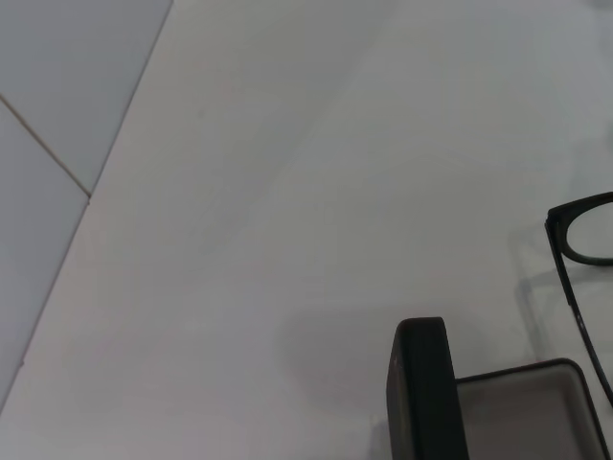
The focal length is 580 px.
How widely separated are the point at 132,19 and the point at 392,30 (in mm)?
242

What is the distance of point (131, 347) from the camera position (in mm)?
364

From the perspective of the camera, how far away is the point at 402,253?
1.122 ft

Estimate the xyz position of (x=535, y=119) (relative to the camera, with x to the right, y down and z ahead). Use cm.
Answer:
(14.9, -7.1, 37.1)

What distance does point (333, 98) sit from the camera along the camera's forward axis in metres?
0.450

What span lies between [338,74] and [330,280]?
0.196 meters

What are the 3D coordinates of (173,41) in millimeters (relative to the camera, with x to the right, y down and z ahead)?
(-125, -189, 583)

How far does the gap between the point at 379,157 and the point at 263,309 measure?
13.1cm

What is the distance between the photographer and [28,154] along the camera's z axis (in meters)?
0.408

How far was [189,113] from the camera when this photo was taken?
1.641ft

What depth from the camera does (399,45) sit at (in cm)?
46.3

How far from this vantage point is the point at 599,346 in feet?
0.903

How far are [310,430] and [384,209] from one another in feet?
0.471

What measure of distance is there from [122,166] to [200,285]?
6.23 inches

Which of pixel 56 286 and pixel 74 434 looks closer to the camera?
pixel 74 434

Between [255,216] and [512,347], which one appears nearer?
[512,347]

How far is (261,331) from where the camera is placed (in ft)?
1.117

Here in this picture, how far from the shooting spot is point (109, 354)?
367mm

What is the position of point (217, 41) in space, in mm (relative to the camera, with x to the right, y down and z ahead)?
(-78, -182, 558)

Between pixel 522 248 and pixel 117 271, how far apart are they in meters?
0.265

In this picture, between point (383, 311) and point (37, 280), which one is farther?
point (37, 280)
